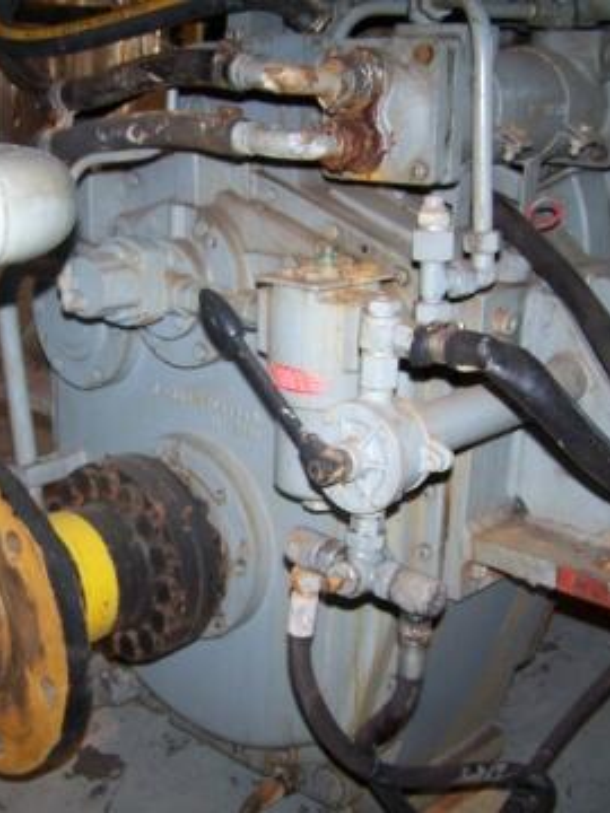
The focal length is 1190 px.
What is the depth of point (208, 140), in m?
1.190
